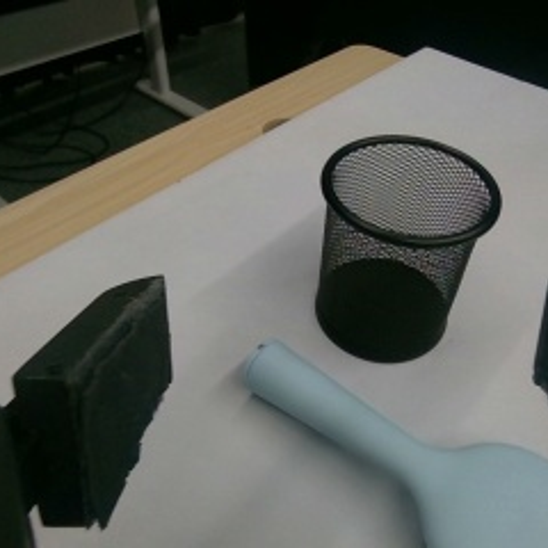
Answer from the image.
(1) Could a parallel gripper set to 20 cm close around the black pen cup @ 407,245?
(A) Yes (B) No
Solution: A
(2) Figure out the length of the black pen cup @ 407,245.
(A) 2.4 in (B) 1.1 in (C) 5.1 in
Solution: C
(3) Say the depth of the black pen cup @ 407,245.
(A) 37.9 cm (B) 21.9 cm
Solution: B
